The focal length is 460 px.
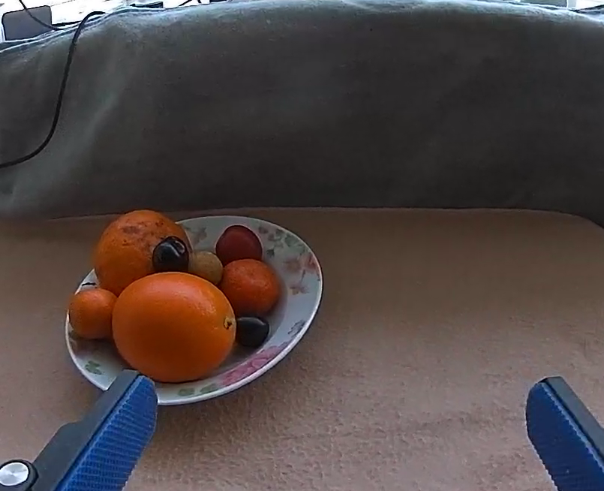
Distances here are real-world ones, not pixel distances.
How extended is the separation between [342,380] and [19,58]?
387 mm

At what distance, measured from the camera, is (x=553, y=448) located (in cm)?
8.6

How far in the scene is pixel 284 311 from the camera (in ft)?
0.968

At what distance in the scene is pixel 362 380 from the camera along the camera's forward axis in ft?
0.867

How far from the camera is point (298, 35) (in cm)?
31.2

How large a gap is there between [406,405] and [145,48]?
0.314 m

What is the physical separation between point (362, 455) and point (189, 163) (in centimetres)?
26.1

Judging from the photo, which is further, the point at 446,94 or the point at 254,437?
the point at 446,94

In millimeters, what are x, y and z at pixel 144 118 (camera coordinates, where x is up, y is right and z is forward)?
(101, -128, 347)

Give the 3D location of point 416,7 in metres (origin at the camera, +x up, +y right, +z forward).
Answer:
(0.173, 0.080, 0.296)

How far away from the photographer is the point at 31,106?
1.184ft

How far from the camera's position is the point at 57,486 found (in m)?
0.066

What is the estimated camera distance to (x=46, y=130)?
37.5cm

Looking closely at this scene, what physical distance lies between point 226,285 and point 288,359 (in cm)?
6.2

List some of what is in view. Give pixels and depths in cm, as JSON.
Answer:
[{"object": "red fruit", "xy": [238, 245], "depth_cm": 32.7}, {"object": "floral plate", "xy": [301, 262], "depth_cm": 32.1}, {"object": "grey cushion", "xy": [274, 104], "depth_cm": 34.2}]

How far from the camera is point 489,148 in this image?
0.345 m

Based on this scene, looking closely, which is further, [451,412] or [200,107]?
[200,107]

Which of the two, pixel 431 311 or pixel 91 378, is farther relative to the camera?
pixel 431 311
